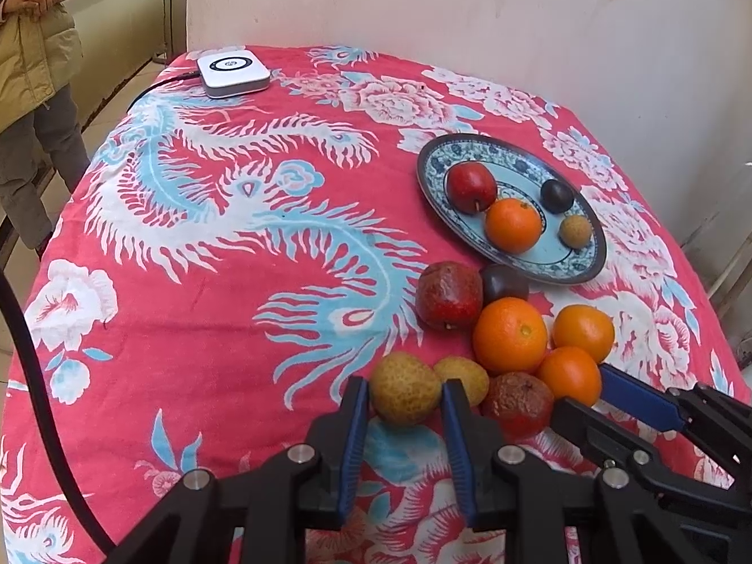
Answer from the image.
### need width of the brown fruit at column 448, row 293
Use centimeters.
2.9 centimeters

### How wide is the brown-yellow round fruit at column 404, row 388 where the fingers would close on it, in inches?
1.0 inches

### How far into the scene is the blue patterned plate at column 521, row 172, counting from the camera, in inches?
10.3 inches

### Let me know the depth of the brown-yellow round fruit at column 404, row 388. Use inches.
4.3 inches

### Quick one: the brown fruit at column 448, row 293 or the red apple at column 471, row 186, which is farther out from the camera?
the red apple

